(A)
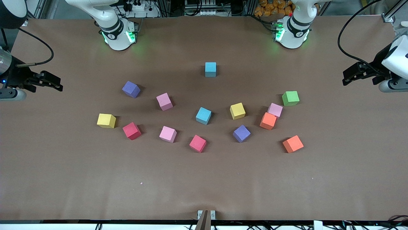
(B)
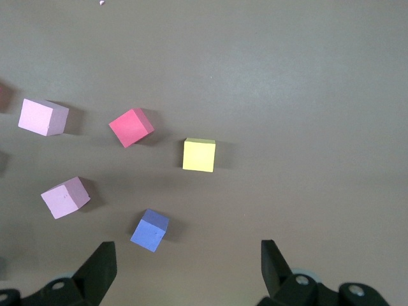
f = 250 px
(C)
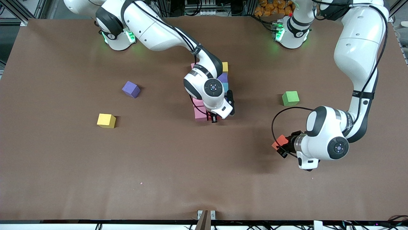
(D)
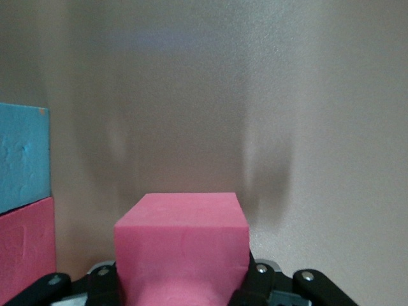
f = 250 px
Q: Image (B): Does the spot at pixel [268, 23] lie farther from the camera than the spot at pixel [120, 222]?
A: Nope
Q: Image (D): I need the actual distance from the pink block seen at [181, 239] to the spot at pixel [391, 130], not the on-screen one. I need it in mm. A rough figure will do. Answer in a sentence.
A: The direct distance between the pink block seen at [181, 239] and the spot at pixel [391, 130] works out to 145 millimeters.
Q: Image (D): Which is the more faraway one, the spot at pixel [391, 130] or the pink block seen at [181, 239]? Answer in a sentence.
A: For the spot at pixel [391, 130] versus the pink block seen at [181, 239], the deeper object is the spot at pixel [391, 130].
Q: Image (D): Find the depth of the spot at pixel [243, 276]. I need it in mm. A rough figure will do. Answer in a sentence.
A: The camera is separated from the spot at pixel [243, 276] by 105 millimeters.
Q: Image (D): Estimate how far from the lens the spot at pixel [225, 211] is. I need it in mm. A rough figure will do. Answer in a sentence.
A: The spot at pixel [225, 211] appears at a camera distance of 123 millimeters.
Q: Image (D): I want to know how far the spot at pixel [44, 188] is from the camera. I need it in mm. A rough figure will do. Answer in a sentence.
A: Seen from the camera, the spot at pixel [44, 188] lies at a depth of 167 millimeters.
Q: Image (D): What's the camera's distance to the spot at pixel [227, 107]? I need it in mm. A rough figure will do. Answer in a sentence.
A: The depth of the spot at pixel [227, 107] is 159 millimeters.
